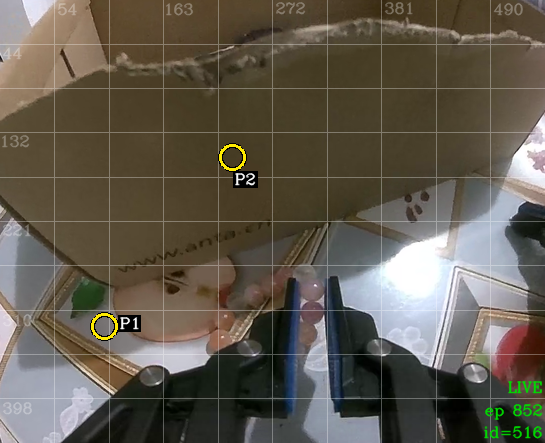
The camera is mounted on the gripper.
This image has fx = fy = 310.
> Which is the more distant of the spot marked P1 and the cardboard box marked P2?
That would be the spot marked P1.
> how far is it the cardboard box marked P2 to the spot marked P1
Roughly 11.4 centimetres.
